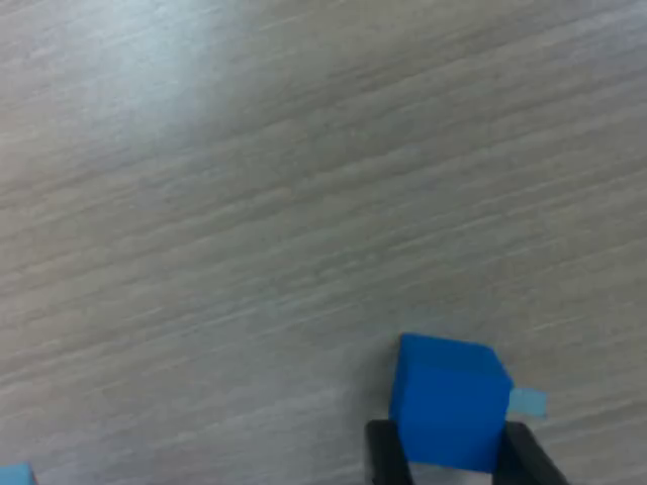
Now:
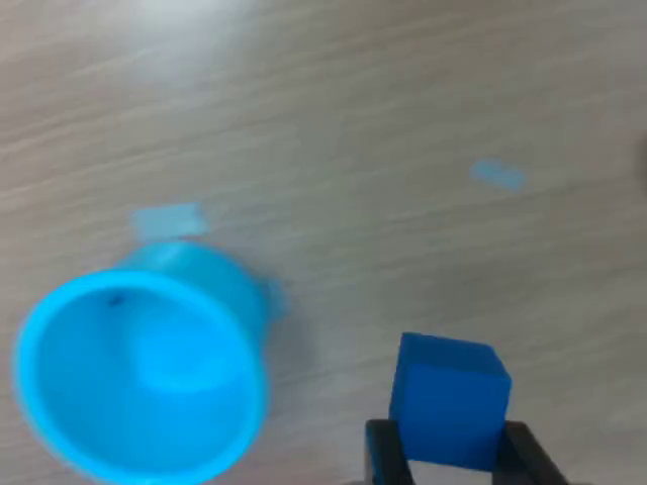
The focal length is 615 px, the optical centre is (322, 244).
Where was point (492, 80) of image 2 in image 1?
[479, 249]
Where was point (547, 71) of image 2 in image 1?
[566, 230]
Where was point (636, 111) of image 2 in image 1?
out of view
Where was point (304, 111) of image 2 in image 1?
[186, 314]
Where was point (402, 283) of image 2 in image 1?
out of view
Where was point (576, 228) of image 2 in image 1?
[646, 472]
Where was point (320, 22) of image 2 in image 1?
[197, 180]
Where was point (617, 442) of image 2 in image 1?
out of view
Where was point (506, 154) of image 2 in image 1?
[517, 361]
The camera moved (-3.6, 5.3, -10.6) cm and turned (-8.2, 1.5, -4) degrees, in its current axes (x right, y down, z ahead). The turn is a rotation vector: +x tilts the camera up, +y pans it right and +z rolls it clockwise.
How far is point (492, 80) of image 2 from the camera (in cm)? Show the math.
Match in image 1: (479, 249)
Lens distortion: small
With the camera's turn undone = (479, 249) rotated by (8.2, -1.5, 4) degrees = (465, 171)
Parallax in y = 171 - 80 = 91 px
Pixels from centre = 171 - 244 = -73 px
Depth = (focal length * move down - pixels from centre * move ahead) / parallax = (615 * 5.3 - (-73) * (-10.6)) / 91 = (3259.5 - 773.8) / 91 = 2485.7 / 91 = 27.3 cm
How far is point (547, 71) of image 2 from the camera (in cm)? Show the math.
Match in image 1: (566, 230)
Lens distortion: small
With the camera's turn undone = (566, 230) rotated by (8.2, -1.5, 4) degrees = (554, 158)
Parallax in y = 158 - 71 = 87 px
Pixels from centre = 158 - 244 = -86 px
Depth = (focal length * move down - pixels from centre * move ahead) / parallax = (615 * 5.3 - (-86) * (-10.6)) / 87 = (3259.5 - 911.6) / 87 = 2347.9 / 87 = 27.0 cm
